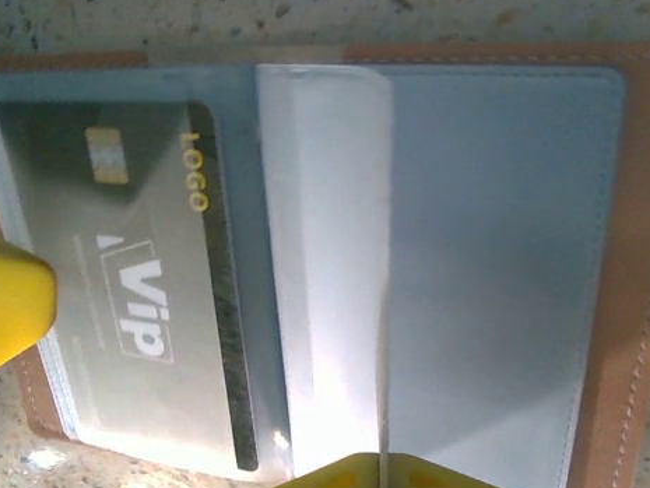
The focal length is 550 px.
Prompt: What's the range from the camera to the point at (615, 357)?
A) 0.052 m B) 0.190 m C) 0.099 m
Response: C)

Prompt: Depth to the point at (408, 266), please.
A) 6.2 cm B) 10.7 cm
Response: B)

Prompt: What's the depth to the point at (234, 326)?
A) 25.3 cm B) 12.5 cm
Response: B)

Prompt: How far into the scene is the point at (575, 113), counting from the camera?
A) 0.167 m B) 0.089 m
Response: B)

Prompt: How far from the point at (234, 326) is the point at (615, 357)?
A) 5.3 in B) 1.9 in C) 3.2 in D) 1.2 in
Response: C)

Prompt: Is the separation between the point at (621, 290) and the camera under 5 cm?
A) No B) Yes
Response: A)

